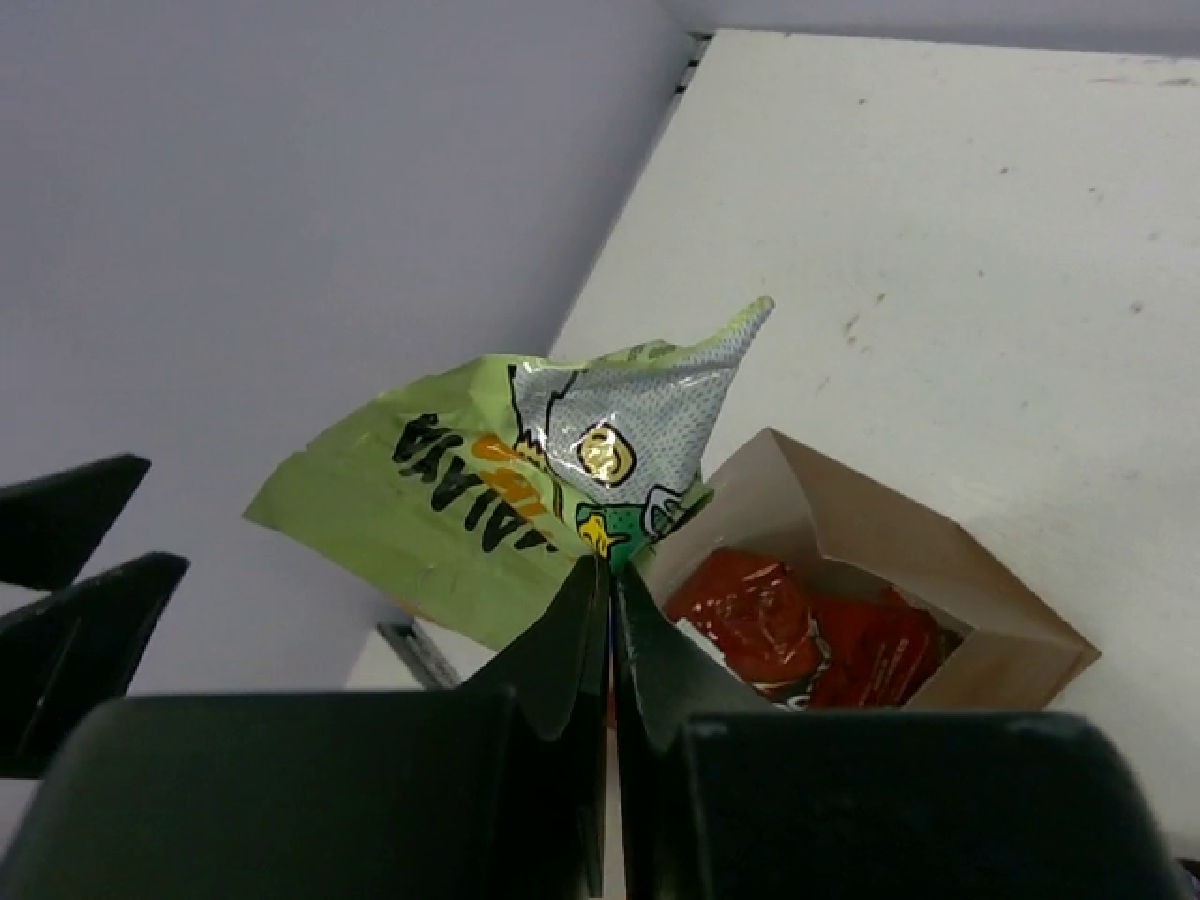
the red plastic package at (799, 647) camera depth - 306 mm
